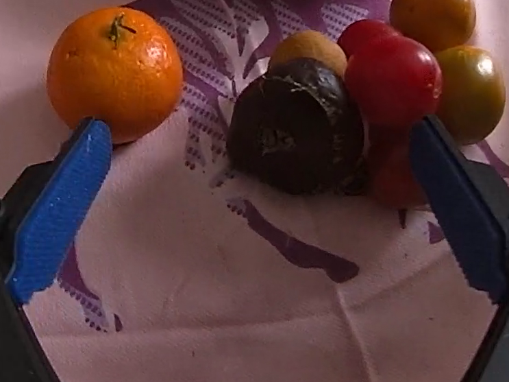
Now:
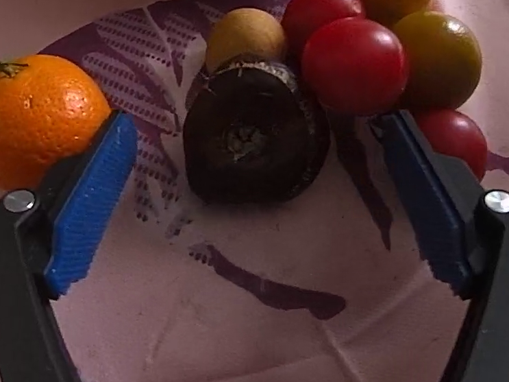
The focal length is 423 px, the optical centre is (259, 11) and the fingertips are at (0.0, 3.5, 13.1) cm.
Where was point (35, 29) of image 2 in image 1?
out of view
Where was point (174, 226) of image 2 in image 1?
[217, 178]
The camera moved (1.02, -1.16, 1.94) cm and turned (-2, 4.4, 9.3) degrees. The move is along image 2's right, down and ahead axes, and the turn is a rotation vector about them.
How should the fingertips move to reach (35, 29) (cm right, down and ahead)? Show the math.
Match in image 1: out of view, so can't triangulate
Depth by eye ≈ 15.5 cm
Right of the camera ≈ -9.1 cm
Down from the camera ≈ 0.7 cm
From the fingertips = (right, down, depth) − fingertips = (-9.1, 0.7, 15.5) − (0.0, 3.5, 13.1) = (-9.1, -2.8, 2.4) cm
Between the fingers? no
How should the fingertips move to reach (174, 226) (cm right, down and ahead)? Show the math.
Match in image 1: (217, 178)
Lens distortion: too large to triangulate
Depth by eye ≈ 11.3 cm
Right of the camera ≈ -2.5 cm
Down from the camera ≈ 6.4 cm
From the fingertips = (right, down, depth) − fingertips = (-2.5, 6.4, 11.3) − (0.0, 3.5, 13.1) = (-2.5, 2.9, -1.8) cm
Between the fingers? no
